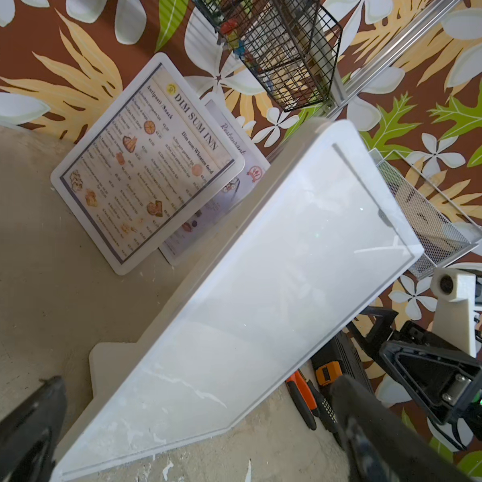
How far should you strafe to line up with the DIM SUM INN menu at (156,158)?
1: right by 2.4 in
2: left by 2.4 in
2

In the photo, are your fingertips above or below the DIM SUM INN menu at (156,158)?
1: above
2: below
2

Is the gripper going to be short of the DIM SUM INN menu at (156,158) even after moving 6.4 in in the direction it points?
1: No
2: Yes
2

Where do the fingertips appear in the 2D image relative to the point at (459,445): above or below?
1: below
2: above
2

